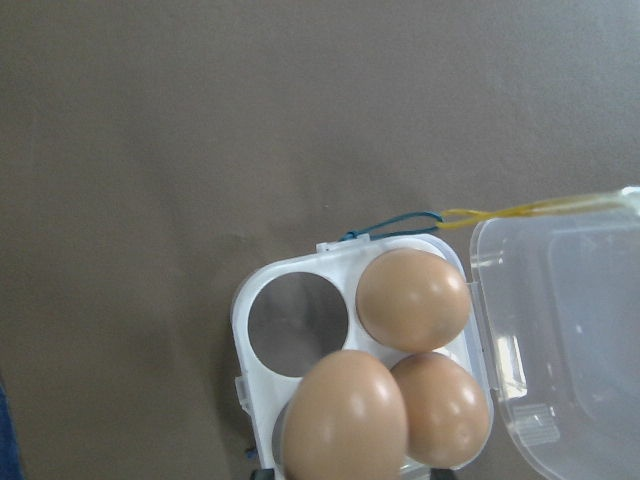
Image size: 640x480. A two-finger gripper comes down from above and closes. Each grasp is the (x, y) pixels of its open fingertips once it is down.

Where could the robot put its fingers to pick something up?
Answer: [[522, 191], [527, 240]]

